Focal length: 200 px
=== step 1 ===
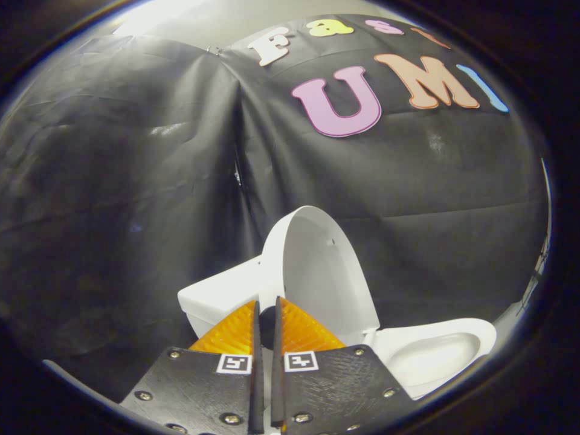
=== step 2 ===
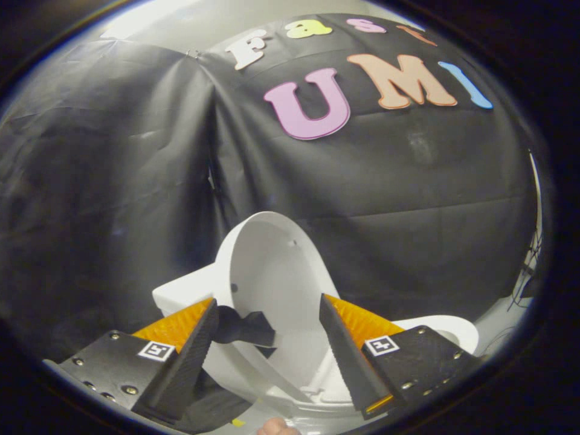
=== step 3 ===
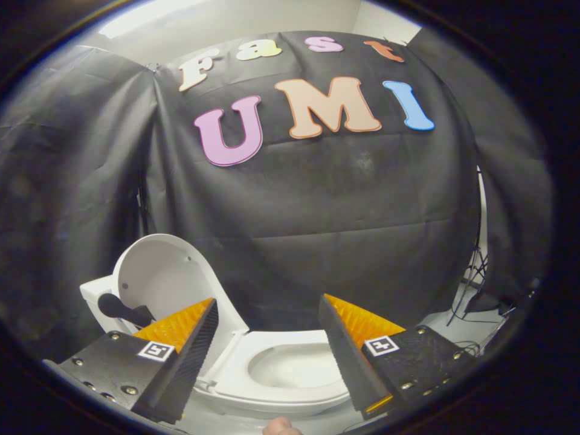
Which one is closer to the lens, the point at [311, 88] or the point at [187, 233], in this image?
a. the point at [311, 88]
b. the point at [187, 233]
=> a
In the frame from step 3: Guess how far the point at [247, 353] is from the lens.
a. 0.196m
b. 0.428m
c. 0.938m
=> b
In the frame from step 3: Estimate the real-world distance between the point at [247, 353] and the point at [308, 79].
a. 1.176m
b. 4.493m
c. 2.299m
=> a
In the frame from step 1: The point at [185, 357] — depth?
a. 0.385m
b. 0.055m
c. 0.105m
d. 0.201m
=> b
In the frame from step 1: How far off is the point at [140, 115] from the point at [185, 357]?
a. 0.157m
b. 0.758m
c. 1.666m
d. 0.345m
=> b
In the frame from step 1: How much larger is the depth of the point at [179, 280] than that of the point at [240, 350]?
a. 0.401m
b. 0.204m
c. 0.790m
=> a
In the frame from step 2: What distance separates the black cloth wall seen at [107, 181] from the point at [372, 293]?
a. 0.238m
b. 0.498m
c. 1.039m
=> c
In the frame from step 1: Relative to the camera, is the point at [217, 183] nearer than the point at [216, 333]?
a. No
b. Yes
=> a
